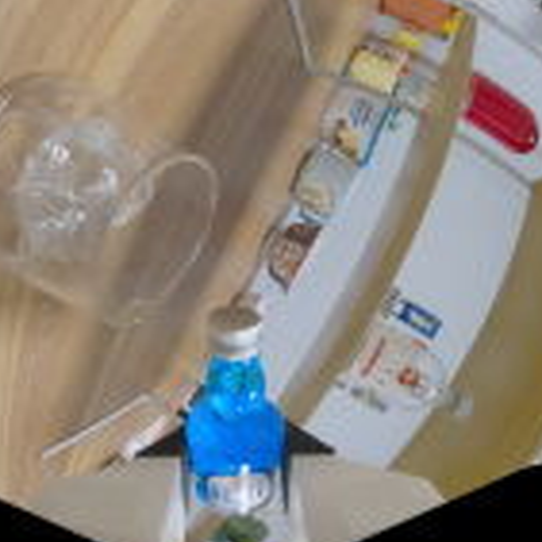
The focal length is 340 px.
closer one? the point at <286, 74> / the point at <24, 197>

The point at <24, 197>.

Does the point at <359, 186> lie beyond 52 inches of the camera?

Yes.

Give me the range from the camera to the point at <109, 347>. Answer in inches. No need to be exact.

10 inches.

